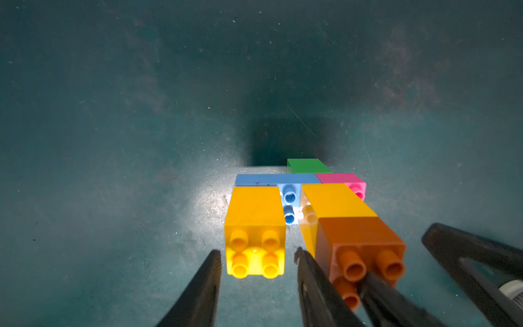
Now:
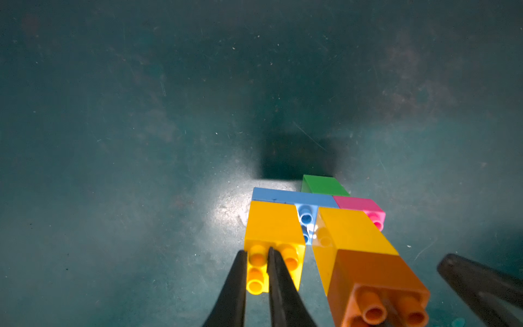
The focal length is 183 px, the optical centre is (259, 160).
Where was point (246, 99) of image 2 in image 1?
[242, 76]
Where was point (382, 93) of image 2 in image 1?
[374, 85]
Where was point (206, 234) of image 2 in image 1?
[189, 212]
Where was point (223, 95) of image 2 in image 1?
[219, 68]
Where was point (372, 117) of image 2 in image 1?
[363, 108]
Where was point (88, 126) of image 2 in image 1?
[71, 85]
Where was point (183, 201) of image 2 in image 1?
[168, 176]
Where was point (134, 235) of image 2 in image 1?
[112, 208]
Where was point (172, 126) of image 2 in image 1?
[163, 95]
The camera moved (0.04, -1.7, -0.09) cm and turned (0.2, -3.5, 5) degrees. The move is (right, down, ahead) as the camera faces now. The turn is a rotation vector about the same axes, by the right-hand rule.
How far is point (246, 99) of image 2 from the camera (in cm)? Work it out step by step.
In image 1: (242, 76)
Lens distortion: small, but non-square pixels can throw off triangulation
Depth ≈ 16.3 cm
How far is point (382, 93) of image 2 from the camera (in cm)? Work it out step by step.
In image 1: (374, 85)
Lens distortion: small, but non-square pixels can throw off triangulation
Depth ≈ 15.9 cm
